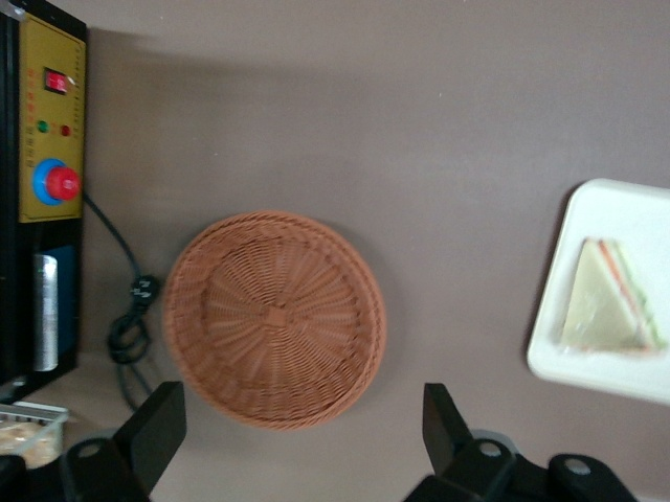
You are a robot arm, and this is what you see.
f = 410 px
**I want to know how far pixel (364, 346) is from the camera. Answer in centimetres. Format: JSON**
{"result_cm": 53}

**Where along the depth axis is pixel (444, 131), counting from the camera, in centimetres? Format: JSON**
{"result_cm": 51}

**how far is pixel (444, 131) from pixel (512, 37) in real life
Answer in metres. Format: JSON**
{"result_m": 0.13}

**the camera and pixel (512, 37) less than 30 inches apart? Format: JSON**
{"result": true}

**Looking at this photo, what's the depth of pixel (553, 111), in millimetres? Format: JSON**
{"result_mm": 497}

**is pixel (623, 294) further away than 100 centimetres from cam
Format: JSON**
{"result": false}

